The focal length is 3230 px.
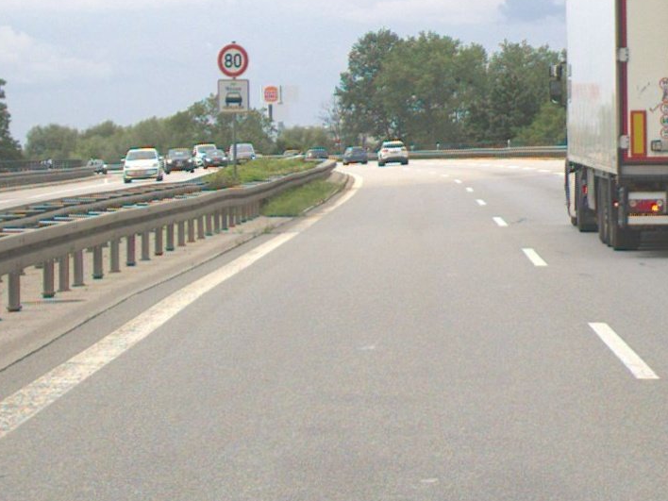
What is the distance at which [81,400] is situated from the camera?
18.7 meters

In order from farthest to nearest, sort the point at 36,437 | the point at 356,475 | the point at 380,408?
the point at 380,408, the point at 36,437, the point at 356,475

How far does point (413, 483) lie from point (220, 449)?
1.73m

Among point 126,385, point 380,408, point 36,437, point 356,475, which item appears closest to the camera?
point 356,475

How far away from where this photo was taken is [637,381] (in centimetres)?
2022

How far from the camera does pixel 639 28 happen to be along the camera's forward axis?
3894 centimetres

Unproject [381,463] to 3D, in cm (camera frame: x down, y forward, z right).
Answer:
(99, 1511, 22)

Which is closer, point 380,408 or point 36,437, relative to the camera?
point 36,437

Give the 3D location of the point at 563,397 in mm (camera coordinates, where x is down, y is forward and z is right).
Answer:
(855, 18903, 1341)

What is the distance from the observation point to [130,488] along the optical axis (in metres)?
14.1

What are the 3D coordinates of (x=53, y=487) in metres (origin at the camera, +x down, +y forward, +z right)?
(1.02, 14.08, -1.21)

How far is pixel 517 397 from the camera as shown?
1888cm

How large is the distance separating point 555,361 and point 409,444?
587 cm

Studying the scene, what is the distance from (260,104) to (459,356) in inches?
1969

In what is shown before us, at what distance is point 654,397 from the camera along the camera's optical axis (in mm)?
18898

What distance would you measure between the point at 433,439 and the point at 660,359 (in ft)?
19.7

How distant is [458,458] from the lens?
15359 millimetres

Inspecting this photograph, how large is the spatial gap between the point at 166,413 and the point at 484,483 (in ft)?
12.9

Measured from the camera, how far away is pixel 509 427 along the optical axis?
16.9 metres

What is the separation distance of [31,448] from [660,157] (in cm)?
2344

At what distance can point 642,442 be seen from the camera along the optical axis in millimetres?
16190

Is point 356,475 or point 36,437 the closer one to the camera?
point 356,475

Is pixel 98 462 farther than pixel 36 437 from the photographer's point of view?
No
